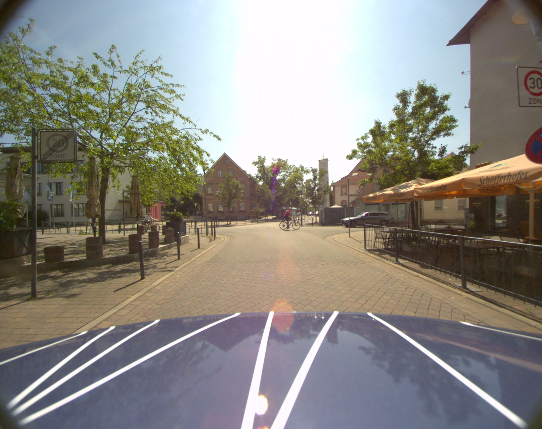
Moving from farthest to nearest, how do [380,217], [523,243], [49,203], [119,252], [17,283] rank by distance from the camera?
[49,203], [380,217], [119,252], [523,243], [17,283]

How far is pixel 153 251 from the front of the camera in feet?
22.9

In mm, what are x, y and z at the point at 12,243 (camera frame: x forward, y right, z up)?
(4804, -6553, -667)

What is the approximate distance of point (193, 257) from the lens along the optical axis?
716 cm

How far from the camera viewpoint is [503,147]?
975cm

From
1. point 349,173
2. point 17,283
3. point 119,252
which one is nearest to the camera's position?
point 17,283

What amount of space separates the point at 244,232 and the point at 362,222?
11347 mm

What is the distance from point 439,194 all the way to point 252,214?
42497 millimetres

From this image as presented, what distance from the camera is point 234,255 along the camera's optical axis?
7522 mm

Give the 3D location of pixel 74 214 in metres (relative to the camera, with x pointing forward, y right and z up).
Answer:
(26.57, -27.57, 0.30)

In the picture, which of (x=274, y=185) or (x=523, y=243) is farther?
(x=274, y=185)

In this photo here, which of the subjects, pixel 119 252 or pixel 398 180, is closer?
pixel 119 252

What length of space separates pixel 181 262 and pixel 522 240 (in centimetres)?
995

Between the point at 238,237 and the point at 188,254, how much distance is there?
16.0ft

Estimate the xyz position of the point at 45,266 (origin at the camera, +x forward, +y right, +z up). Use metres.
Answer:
(5.03, -5.98, -1.32)

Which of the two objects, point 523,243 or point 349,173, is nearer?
point 523,243

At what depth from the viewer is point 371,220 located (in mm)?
18132

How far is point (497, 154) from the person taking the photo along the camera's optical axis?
1008 centimetres

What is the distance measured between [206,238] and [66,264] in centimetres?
685

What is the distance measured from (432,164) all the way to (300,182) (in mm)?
33540

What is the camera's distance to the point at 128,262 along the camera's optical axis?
5.77 m

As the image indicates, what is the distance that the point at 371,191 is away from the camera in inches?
877

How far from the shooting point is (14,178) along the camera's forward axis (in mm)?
6899
